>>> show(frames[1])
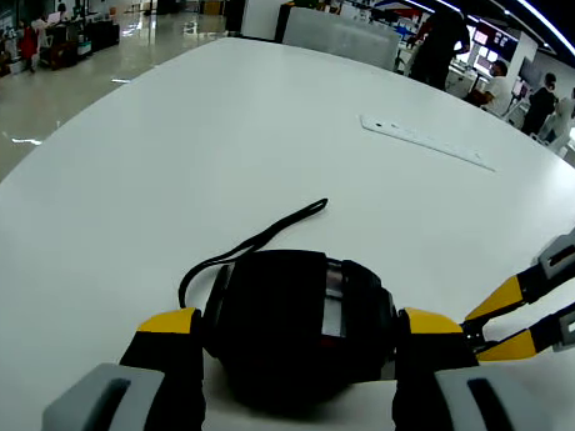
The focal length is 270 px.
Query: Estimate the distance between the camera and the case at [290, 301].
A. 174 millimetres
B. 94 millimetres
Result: B
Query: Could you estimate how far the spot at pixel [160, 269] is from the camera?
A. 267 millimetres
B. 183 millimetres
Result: B
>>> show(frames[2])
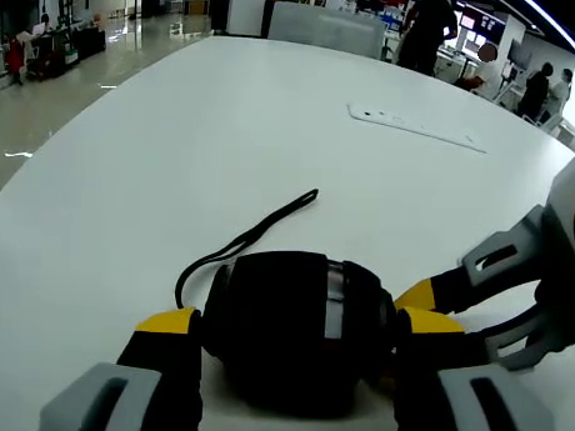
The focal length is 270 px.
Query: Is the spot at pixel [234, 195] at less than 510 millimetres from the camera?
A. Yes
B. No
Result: A
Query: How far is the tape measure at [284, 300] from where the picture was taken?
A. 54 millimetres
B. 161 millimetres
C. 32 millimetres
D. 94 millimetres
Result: D
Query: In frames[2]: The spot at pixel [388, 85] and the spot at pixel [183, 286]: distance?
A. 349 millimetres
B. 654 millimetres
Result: B
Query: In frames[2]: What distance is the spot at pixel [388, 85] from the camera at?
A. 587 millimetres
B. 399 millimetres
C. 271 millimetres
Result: A
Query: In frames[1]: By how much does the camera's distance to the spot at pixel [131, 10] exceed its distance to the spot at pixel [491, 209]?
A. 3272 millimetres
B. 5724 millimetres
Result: A
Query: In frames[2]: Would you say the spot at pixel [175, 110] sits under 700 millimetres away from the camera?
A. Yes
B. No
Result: A
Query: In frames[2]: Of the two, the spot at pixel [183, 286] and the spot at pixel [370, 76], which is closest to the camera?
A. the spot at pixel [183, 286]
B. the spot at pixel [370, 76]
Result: A
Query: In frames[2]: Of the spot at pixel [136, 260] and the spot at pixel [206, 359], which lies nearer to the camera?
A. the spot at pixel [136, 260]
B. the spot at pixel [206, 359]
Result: B
